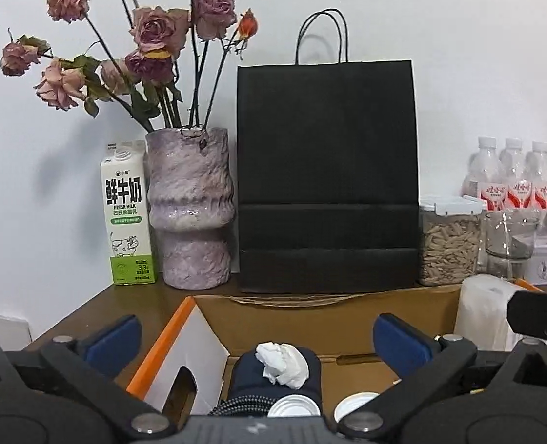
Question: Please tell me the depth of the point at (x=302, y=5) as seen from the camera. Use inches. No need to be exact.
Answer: The camera is 22 inches from the point at (x=302, y=5).

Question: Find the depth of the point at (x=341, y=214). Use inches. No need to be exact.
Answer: I'd say 20 inches.

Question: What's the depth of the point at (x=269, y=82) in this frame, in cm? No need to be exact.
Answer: The depth is 50 centimetres.

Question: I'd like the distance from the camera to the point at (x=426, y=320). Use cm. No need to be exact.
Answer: Close to 33 centimetres.

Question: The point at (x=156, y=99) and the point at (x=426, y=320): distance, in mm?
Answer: roughly 463 millimetres

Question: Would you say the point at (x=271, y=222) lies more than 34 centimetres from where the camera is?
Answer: yep

